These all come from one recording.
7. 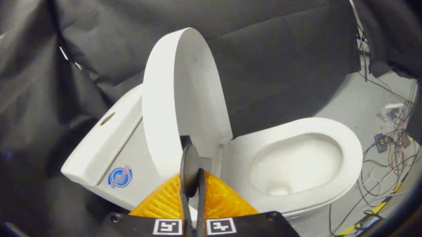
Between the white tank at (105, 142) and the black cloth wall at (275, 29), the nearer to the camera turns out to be the white tank.
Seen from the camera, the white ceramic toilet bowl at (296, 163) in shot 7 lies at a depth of 43.0 cm.
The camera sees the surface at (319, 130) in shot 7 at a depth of 38.2 cm.
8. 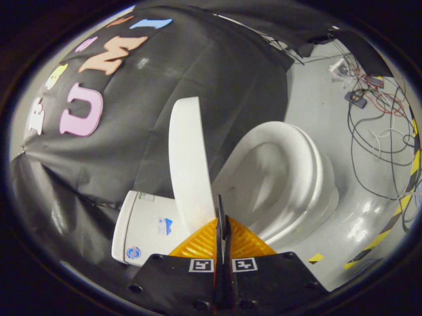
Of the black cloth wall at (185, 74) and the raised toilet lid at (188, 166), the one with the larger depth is the black cloth wall.
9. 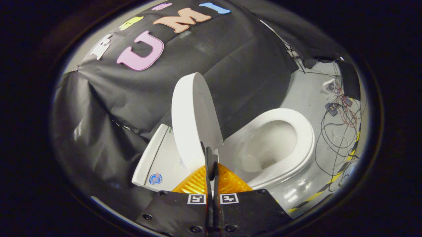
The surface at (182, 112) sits 13.7 cm from the camera.
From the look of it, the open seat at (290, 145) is 30.7 cm from the camera.
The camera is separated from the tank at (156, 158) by 30.6 cm.
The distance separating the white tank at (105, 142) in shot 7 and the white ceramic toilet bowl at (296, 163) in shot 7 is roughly 46.9 cm.
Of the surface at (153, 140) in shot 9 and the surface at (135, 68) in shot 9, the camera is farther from the surface at (135, 68) in shot 9.
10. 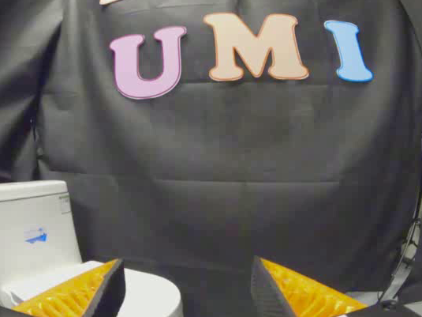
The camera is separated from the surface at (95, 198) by 88.5 cm.
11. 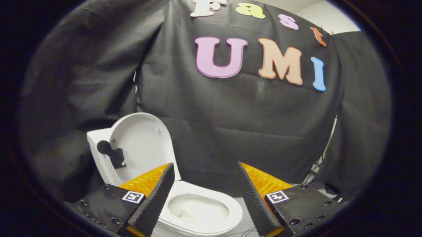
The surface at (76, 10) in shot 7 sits 35.0 cm from the camera.
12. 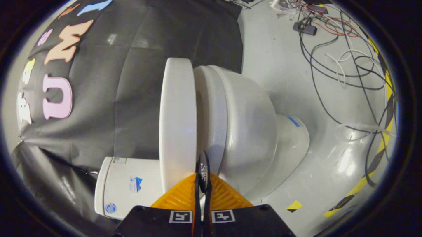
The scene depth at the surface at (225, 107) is 15.7 cm.
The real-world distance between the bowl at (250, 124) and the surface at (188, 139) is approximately 7.6 cm.
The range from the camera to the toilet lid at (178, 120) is 12.7 cm.
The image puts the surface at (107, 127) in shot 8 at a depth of 54.5 cm.
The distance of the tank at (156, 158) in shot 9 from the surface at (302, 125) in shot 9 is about 47.6 cm.
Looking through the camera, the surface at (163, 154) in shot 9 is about 34.0 cm away.
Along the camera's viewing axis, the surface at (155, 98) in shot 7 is 13.2 cm out.
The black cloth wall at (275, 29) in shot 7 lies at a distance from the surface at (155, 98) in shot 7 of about 62.4 cm.
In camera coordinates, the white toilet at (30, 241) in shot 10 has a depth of 57.0 cm.
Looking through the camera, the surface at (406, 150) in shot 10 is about 73.7 cm away.
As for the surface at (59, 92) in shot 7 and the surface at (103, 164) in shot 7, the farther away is the surface at (59, 92) in shot 7.
